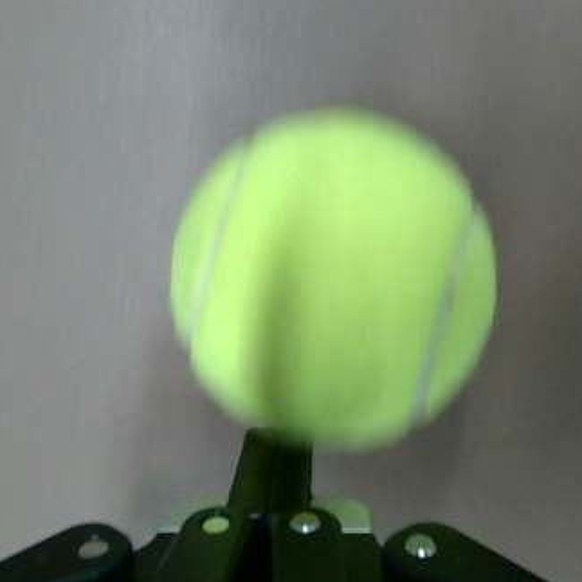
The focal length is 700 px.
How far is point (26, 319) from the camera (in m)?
0.177
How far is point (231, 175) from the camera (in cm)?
13.8
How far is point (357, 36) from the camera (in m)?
0.170
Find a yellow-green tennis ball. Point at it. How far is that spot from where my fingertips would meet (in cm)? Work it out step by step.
Where the fingertips would meet: pixel (277, 468), depth ≈ 16.4 cm
Yellow-green tennis ball: pixel (334, 263), depth ≈ 12.9 cm
Forward = object depth − fingertip depth = 12.9 − 16.4 = -3.5 cm
Right of the fingertips ≈ 1.3 cm
Down from the fingertips ≈ -5.1 cm
Distance = √(forward² + right² + down²) = √((-3.5)² + 1.3² + (-5.1)²) = 6.3 cm
